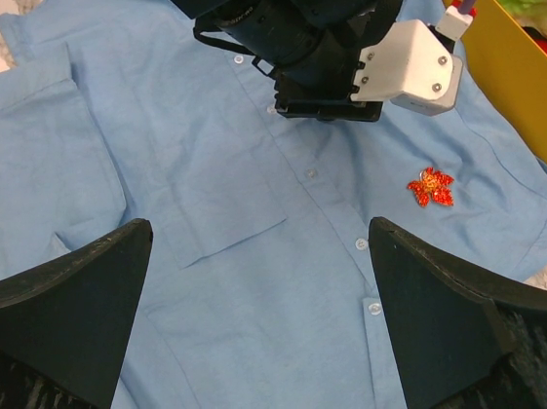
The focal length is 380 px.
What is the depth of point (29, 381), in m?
0.08
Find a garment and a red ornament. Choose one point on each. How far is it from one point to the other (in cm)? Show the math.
Garment: pixel (125, 121), depth ≈ 42.3 cm
Red ornament: pixel (432, 185), depth ≈ 39.5 cm
Difference across the image ≈ 33.7 cm
Depth difference = 42.3 - 39.5 = 2.8 cm
Total distance = sqrt(difference across the image^2 + depth difference^2) = sqrt(33.7^2 + 2.8^2) = 33.8 cm
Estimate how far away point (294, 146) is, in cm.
41.5
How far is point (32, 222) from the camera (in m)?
0.38
